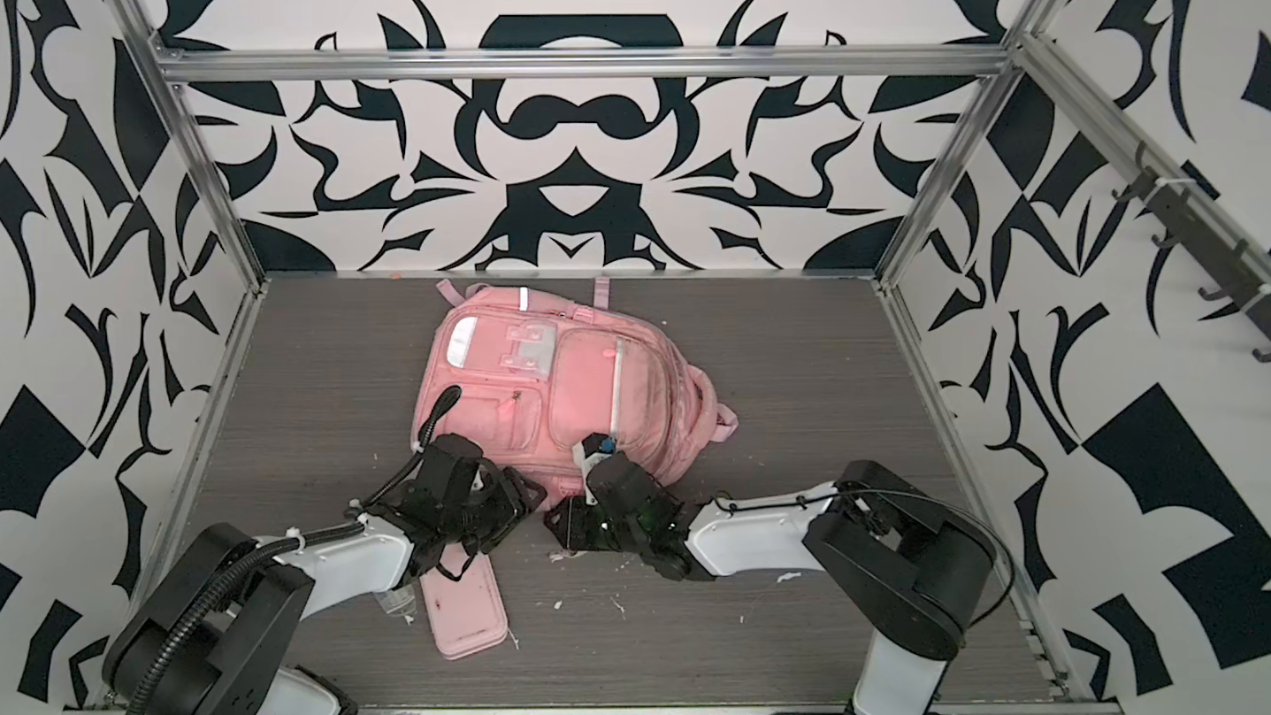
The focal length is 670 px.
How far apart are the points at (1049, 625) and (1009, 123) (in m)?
0.718
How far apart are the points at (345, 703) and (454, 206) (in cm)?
77.8
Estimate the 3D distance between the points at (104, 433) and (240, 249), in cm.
44.0
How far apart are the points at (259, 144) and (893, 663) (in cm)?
108.2
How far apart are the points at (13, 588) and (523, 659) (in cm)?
56.5
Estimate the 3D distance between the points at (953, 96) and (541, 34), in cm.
62.7
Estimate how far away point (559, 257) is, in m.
1.258
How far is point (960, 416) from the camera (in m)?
1.099
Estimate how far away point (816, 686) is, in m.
0.809
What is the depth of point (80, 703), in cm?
81.4
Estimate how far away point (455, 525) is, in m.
0.755
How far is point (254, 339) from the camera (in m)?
1.192
